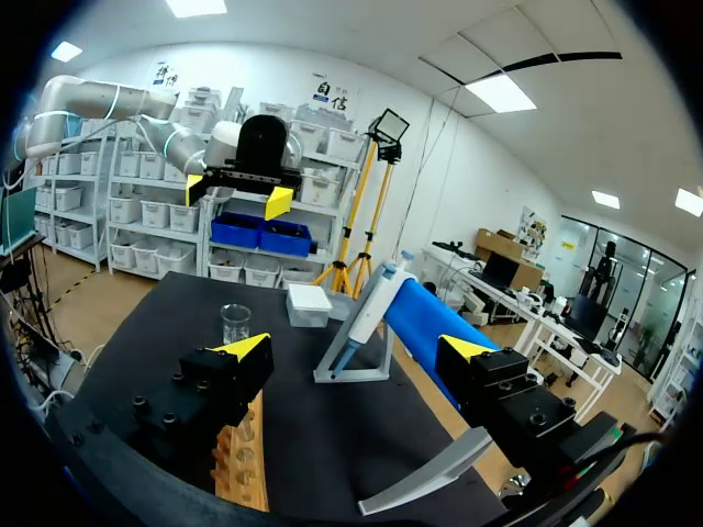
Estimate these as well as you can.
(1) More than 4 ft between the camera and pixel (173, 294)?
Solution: nope
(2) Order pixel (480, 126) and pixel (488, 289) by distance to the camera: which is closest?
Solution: That's pixel (488, 289).
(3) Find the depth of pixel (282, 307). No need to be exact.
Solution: I'd say 2 ft.
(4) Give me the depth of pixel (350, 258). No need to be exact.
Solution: Depth: 8 ft.
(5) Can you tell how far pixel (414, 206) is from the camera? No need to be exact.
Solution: It's roughly 9 ft from the lens.
